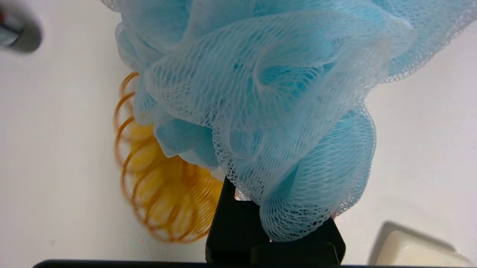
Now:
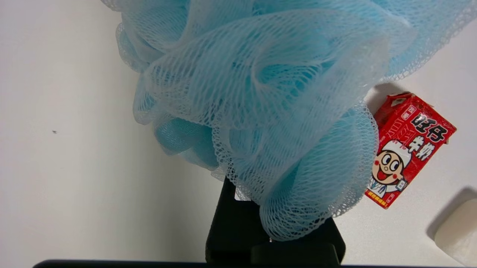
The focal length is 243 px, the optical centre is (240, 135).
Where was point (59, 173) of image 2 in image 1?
out of view
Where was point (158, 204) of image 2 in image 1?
out of view
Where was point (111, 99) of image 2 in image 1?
[91, 207]
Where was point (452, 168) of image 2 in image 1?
[368, 208]
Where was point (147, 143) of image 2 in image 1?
[123, 236]
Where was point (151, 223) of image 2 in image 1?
out of view
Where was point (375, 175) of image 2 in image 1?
hidden
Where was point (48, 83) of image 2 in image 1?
[42, 204]
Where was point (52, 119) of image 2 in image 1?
[47, 232]
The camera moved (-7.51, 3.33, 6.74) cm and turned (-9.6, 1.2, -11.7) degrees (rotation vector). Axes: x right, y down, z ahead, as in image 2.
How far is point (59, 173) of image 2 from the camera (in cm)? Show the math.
Match in image 1: out of view, so can't triangulate
Depth by eye ≈ 24.6 cm
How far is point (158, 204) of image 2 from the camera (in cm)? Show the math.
Match in image 1: out of view, so can't triangulate
Depth by eye ≈ 24.8 cm
